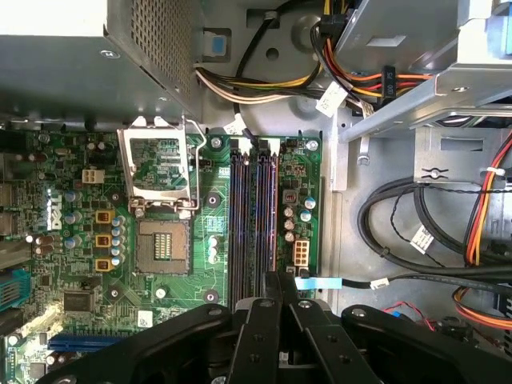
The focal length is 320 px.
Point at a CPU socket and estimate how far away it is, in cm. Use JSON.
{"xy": [163, 239], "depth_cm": 24.0}
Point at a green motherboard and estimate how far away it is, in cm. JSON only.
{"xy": [80, 239], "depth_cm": 24.0}
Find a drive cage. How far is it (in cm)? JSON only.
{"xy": [424, 69], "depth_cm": 21.4}
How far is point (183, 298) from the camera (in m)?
0.242
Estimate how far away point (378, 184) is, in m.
0.250
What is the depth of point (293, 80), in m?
0.242
